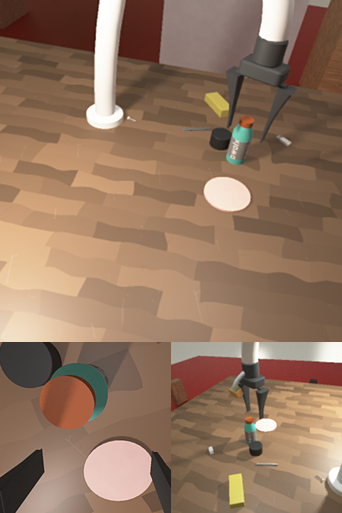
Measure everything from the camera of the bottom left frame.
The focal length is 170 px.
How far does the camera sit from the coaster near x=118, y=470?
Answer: about 22.8 cm
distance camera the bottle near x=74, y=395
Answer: about 9.4 cm
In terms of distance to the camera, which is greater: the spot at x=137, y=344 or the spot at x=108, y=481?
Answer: the spot at x=108, y=481
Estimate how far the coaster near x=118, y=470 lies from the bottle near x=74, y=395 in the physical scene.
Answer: about 16.2 cm
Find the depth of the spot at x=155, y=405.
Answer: about 19.5 cm
